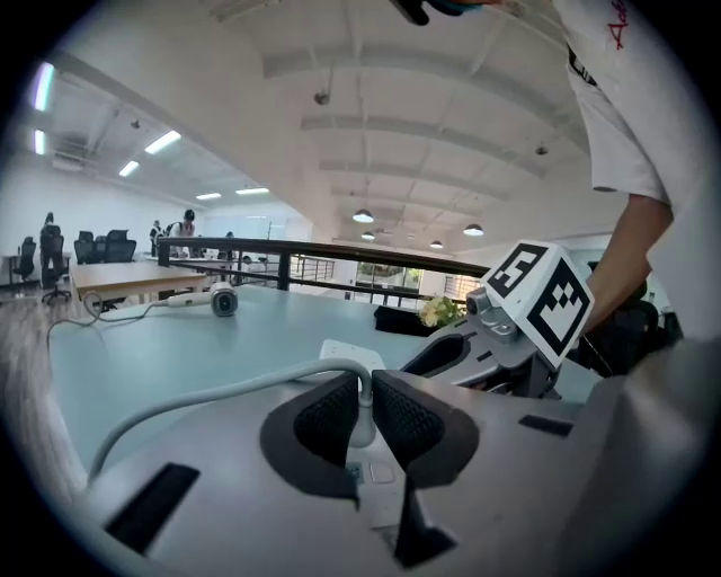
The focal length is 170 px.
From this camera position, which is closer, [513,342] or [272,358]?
[513,342]

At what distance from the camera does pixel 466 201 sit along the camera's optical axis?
4894mm

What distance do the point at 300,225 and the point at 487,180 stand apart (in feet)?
17.87

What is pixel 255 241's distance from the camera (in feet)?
3.18

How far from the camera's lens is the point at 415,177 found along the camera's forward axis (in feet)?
13.65

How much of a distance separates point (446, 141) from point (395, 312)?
3994 millimetres

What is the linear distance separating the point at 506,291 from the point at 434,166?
16.718 feet

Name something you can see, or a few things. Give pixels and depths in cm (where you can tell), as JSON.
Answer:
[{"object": "hair dryer", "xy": [224, 299], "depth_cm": 34.3}, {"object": "white plug", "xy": [362, 426]}]

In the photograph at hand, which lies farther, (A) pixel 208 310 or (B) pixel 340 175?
(B) pixel 340 175

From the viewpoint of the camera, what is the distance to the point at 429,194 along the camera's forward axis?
5065 millimetres

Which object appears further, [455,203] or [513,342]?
[455,203]

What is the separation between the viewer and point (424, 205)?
5.58 metres

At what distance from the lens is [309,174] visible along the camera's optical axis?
3.85 m

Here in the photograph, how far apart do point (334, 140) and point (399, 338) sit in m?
4.55

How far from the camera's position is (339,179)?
4835 millimetres

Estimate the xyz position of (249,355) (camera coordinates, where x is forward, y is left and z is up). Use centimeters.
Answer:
(23.5, 18.4, -11.3)

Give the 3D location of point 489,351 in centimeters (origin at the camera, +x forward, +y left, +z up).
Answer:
(11.3, -10.1, -5.2)

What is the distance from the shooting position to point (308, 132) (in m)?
2.88
